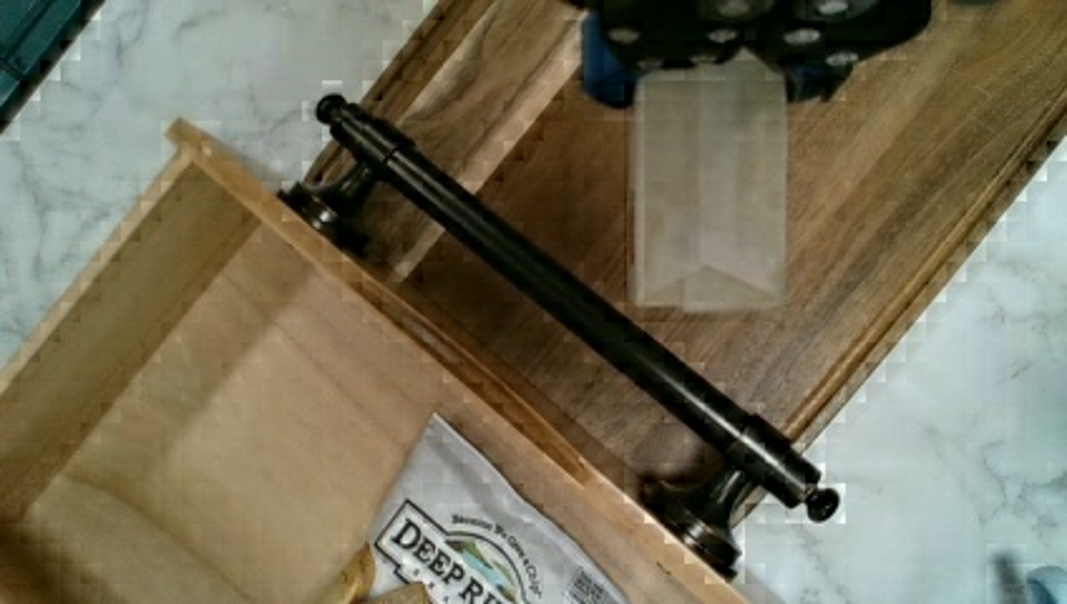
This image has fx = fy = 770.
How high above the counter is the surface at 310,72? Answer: It's 0 mm up.
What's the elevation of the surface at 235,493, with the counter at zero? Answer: Its height is 27 mm.
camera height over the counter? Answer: It's 432 mm up.
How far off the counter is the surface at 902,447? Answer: Its height is 0 mm.
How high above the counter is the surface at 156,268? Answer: It's 75 mm up.
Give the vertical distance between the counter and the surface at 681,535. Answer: Its height is 98 mm.
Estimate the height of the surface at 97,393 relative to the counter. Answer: Its height is 45 mm.
